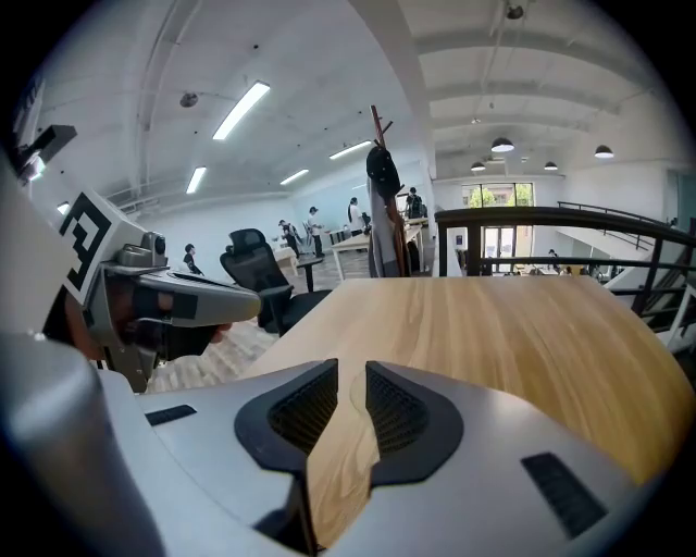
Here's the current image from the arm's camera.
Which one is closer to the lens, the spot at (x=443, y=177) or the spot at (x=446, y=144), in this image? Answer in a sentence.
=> The closer one is the spot at (x=446, y=144).
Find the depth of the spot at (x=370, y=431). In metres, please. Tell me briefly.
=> 0.20 m.
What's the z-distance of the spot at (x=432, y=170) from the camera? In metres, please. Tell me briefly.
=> Looks like 3.93 m.
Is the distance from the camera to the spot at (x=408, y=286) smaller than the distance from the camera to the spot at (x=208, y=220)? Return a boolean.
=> true
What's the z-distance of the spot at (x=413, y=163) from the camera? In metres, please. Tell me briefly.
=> About 4.02 m from the camera.
